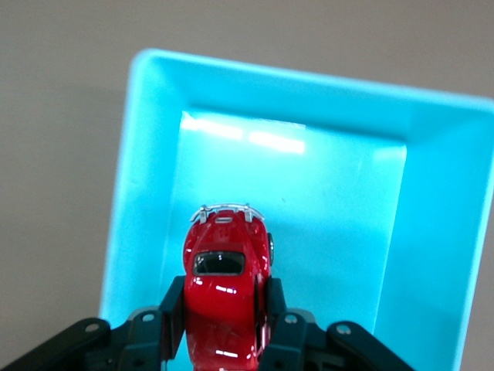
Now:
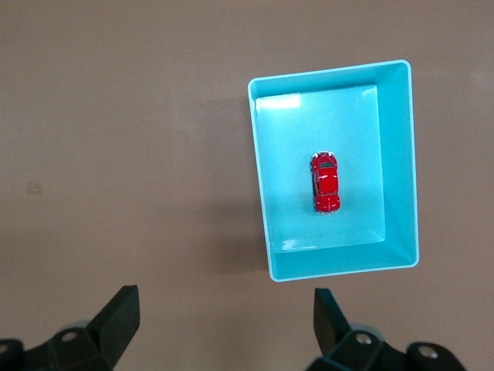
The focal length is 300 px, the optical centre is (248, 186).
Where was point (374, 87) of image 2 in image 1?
[402, 147]
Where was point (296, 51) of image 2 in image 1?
[276, 44]
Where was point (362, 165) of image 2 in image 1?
[348, 280]
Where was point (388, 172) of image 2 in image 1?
[394, 311]
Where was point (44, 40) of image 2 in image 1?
out of view
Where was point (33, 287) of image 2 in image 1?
out of view
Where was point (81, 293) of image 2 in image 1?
out of view
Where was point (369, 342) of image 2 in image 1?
on the gripper
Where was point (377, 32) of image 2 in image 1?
[428, 51]
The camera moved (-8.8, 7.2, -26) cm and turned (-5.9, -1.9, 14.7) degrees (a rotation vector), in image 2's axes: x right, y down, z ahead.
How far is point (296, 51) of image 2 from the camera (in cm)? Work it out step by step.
Same point in image 1: (276, 44)
Lens distortion: small
Corrected for the turn = (276, 44) rotated by (5.9, 1.9, -14.7) degrees = (245, 0)
Shift in x = 245 - 296 = -51 px
Pixels from centre = 245 - 248 = -3 px
Depth = (focal length * move right - pixels from centre * move ahead) / shift = (300 * (-8.8) - (-3) * (-26)) / (-51) = (-2640 - 78) / (-51) = -2718 / (-51) = 53.3 cm
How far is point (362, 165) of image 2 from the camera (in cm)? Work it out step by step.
Same point in image 1: (348, 280)
Lens distortion: small
Corrected for the turn = (348, 280) rotated by (5.9, 1.9, -14.7) degrees = (373, 219)
Shift in y = 219 - 165 = 54 px
Pixels from centre = 219 - 186 = 33 px
Depth = (focal length * move down - pixels from centre * move ahead) / shift = (300 * 7.2 - 33 * (-26)) / 54 = (2160 - (-858)) / 54 = 3018 / 54 = 55.9 cm
